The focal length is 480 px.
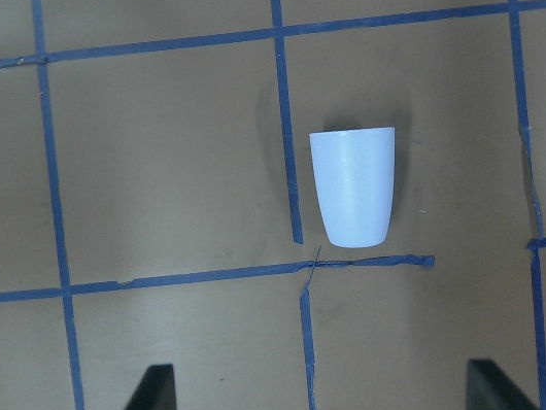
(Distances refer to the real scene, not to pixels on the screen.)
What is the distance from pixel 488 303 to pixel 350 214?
0.188 meters

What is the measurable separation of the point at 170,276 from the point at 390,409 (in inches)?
10.58

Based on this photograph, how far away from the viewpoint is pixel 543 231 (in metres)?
0.484

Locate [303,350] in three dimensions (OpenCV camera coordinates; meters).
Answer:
(0.032, 0.152, 0.499)

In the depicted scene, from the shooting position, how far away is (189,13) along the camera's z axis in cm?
48.2

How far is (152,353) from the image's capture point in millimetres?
504

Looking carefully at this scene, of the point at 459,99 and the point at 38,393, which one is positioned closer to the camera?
the point at 459,99

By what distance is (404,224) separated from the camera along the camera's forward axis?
0.489 metres

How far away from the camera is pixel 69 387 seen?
0.509 meters

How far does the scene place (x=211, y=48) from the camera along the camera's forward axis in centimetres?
48.4

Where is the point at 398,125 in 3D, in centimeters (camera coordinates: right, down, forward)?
(12.7, -8.1, 48.3)

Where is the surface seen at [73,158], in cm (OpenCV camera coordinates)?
(-20.5, -4.8, 49.4)

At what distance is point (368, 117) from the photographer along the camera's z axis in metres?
0.484

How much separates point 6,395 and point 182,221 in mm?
265

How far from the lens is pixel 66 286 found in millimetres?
502

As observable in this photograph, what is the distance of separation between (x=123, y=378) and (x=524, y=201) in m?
0.455

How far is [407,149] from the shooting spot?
0.484m

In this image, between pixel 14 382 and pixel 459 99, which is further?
pixel 14 382

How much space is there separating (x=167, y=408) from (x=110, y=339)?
1.316ft

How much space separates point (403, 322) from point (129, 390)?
11.64 inches
